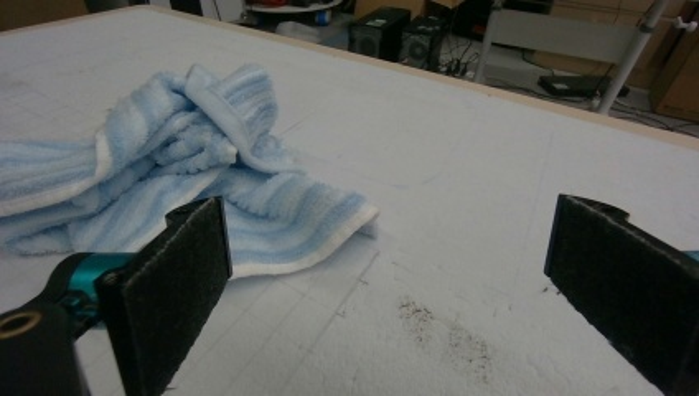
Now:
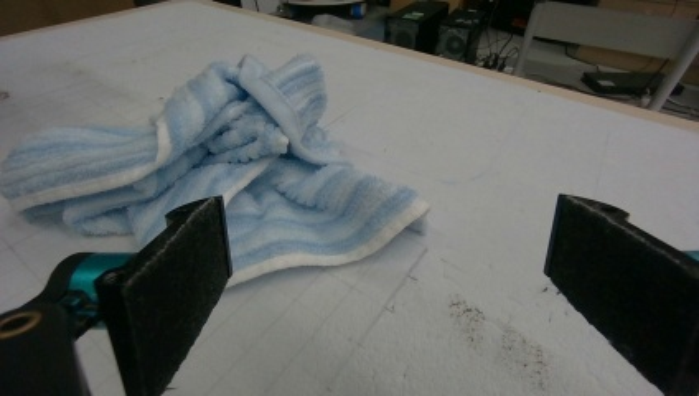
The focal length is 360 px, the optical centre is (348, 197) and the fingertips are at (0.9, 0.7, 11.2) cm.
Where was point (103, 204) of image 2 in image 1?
[39, 222]
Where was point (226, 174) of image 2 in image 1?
[174, 185]
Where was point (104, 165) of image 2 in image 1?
[38, 181]
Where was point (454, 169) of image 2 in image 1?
[406, 173]
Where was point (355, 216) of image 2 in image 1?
[306, 224]
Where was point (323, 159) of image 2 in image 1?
[274, 167]
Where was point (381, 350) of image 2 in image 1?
[331, 355]
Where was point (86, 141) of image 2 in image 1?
[18, 156]
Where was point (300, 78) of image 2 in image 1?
[248, 87]
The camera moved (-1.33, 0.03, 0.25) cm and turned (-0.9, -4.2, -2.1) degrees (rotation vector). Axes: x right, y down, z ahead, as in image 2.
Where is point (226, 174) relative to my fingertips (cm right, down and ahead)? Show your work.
Match in image 1: (174, 185)
Lens distortion: small
With the camera's turn undone = (174, 185) rotated by (0.9, 4.2, 2.1) degrees = (206, 174)
Parallax in x = 206 − 226 = -20 px
Pixels from centre = 206 − 348 = -142 px
Depth = (focal length × move right − pixels from centre × move ahead) / parallax = (360 × (-1.33) − (-142) × 0.25) / (-20) = (-478.8 − (-35.5)) / (-20) = -443.3 / (-20) = 22.2 cm
Right of the camera = (x − centre x) × depth / focal length = (226 − 348) × 22.2 / 360 = -7.5 cm
Down from the camera = (y − centre y) × depth / focal length = (174 − 197) × 22.2 / 360 = -1.4 cm
From the fingertips = (right, down, depth) − fingertips = (-7.5, -1.4, 22.2) − (0.9, 0.7, 11.2) = (-8.4, -2.1, 11.0) cm
Between the fingers? no
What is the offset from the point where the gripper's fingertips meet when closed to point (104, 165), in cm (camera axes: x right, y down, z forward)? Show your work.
Match in image 1: (38, 181)
Lens distortion: small
With the camera's turn undone = (38, 181) rotated by (0.9, 4.2, 2.1) degrees = (82, 166)
Parallax in x = 82 − 104 = -22 px
Pixels from centre = 82 − 348 = -266 px
Depth = (focal length × move right − pixels from centre × move ahead) / parallax = (360 × (-1.33) − (-266) × 0.25) / (-22) = (-478.8 − (-66.5)) / (-22) = -412.3 / (-22) = 18.7 cm
Right of the camera = (x − centre x) × depth / focal length = (104 − 348) × 18.7 / 360 = -12.7 cm
Down from the camera = (y − centre y) × depth / focal length = (165 − 197) × 18.7 / 360 = -1.7 cm
From the fingertips = (right, down, depth) − fingertips = (-12.7, -1.7, 18.7) − (0.9, 0.7, 11.2) = (-13.6, -2.4, 7.5) cm
Between the fingers? no
